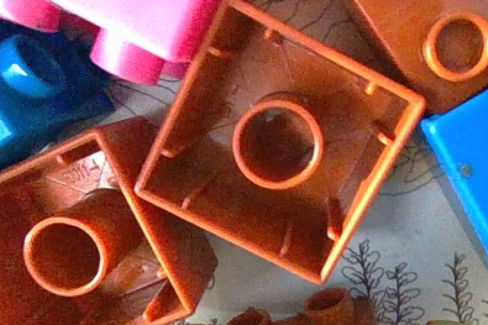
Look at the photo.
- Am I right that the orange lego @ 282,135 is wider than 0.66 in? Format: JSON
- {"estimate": true}
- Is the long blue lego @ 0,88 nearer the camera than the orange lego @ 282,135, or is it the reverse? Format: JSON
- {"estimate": "long blue lego"}
